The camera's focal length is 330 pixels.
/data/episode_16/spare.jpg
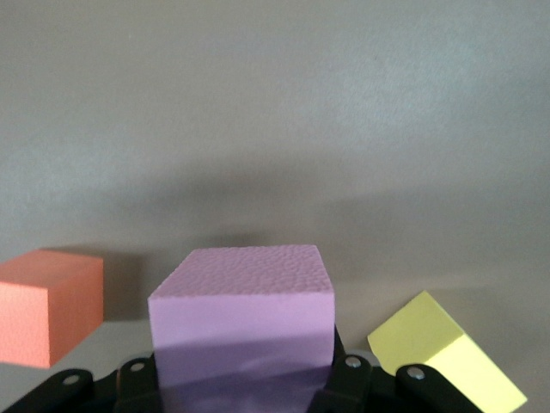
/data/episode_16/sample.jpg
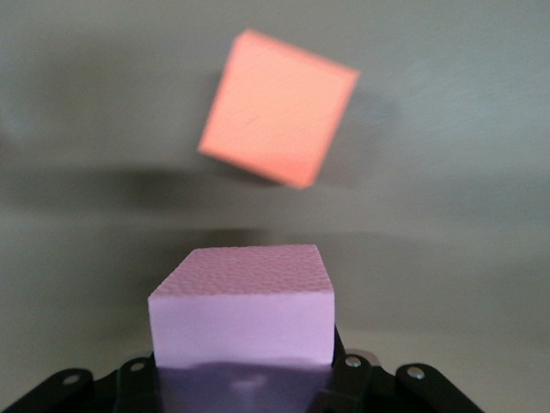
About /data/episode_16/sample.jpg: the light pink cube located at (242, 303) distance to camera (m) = 0.10
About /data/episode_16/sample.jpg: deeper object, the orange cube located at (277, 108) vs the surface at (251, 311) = orange cube located at (277, 108)
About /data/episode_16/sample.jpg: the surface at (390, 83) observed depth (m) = 0.21
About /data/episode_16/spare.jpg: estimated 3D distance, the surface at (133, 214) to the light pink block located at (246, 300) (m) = 0.19
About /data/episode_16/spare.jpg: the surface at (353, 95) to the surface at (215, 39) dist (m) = 0.10
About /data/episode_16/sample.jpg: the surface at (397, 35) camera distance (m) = 0.21
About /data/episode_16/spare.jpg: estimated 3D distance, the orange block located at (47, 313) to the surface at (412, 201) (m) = 0.26
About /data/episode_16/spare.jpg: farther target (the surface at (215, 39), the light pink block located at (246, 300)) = surface at (215, 39)
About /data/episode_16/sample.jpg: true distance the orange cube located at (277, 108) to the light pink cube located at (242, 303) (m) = 0.10
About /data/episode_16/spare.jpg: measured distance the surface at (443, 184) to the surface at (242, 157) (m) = 0.15
